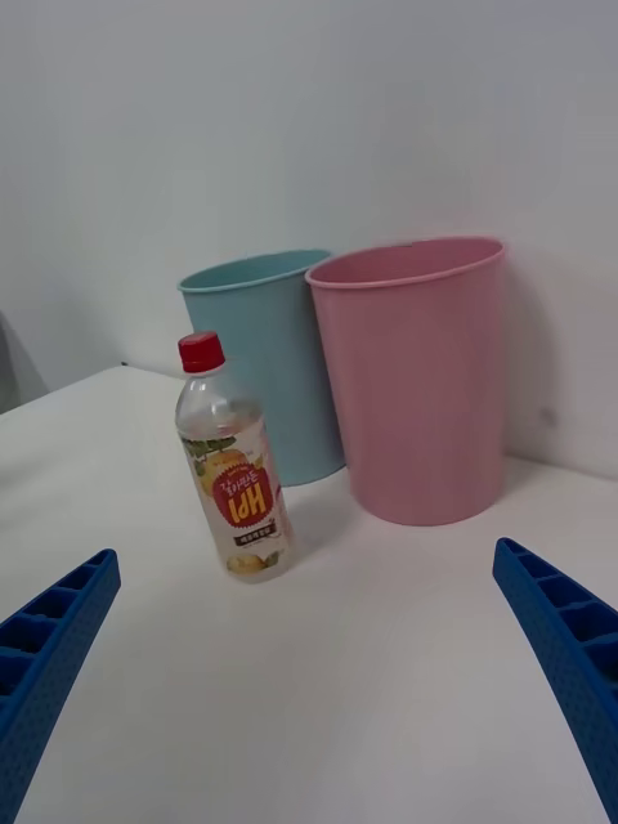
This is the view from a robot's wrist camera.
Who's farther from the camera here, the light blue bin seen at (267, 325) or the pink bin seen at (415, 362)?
the light blue bin

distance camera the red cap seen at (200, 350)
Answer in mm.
356 mm

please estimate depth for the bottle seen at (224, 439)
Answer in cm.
36.8 cm

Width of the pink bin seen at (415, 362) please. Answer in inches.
5.7 in

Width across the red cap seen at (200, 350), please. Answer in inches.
1.2 in

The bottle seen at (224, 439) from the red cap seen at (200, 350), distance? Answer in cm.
6.6 cm

